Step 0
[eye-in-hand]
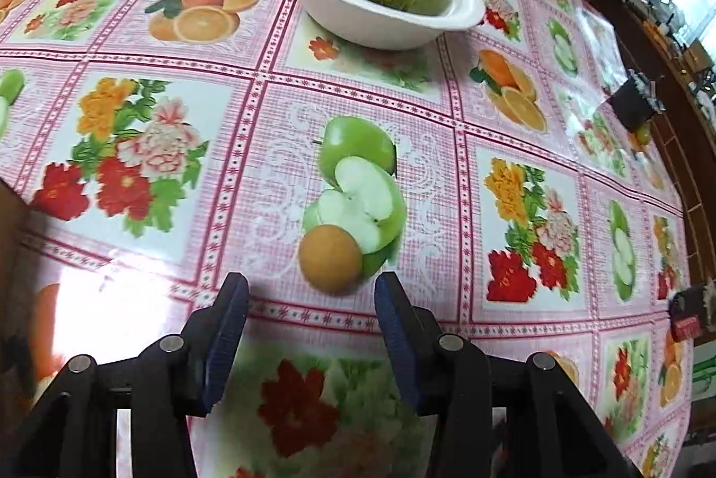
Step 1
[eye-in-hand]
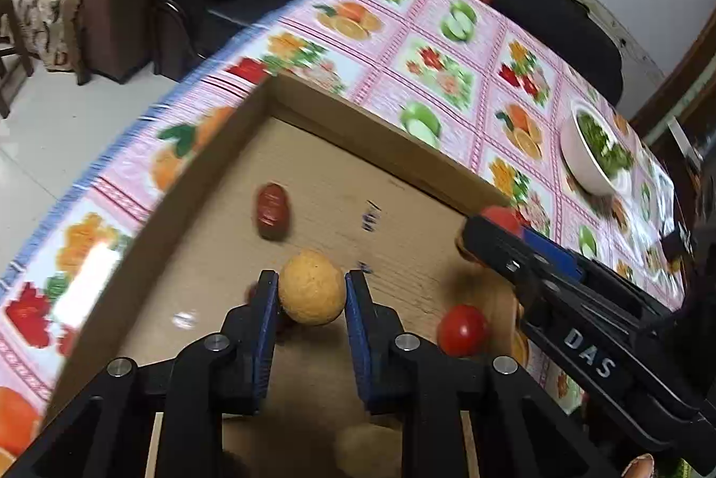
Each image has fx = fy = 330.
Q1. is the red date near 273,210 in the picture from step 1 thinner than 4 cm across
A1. Yes

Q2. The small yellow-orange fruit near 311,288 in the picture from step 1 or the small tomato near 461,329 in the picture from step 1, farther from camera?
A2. Seen from the camera, of the small yellow-orange fruit near 311,288 in the picture from step 1 and the small tomato near 461,329 in the picture from step 1 the further one is the small tomato.

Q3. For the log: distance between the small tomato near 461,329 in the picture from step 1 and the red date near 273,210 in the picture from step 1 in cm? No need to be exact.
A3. The actual distance between the small tomato near 461,329 in the picture from step 1 and the red date near 273,210 in the picture from step 1 is close to 13 cm.

